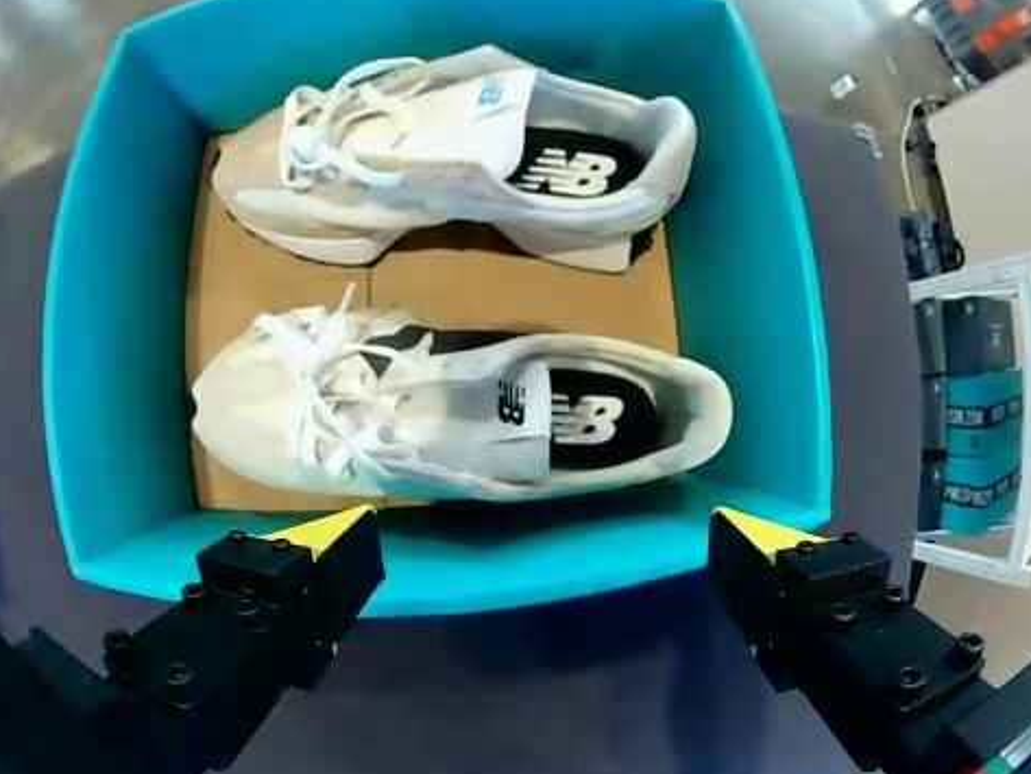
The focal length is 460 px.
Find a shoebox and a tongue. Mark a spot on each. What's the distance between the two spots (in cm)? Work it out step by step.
Shoebox: at (155, 280), depth ≈ 21.2 cm
Tongue: at (484, 428), depth ≈ 18.5 cm
Offset across the image ≈ 23.8 cm
Depth offset = 21.2 − 18.5 = 2.7 cm
Total distance = √(offset across the image² + depth offset²) = √(23.8² + 2.7²) = 24.0 cm
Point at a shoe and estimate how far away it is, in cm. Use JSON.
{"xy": [572, 166], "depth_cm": 26.3}
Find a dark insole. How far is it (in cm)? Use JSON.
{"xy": [607, 424], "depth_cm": 25.6}
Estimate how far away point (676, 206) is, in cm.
30.3
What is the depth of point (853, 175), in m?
0.391
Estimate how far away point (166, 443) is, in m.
0.216
